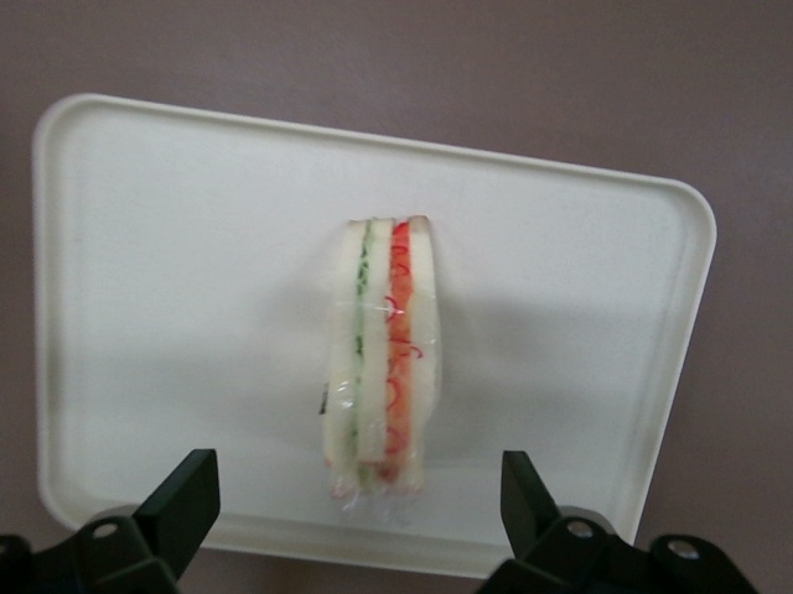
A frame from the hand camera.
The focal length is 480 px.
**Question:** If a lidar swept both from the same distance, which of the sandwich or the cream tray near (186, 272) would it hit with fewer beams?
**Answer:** the sandwich

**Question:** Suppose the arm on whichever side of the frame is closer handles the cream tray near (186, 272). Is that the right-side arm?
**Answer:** no

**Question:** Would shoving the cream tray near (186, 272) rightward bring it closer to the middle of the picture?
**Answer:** yes

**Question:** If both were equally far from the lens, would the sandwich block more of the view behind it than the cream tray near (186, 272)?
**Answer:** no

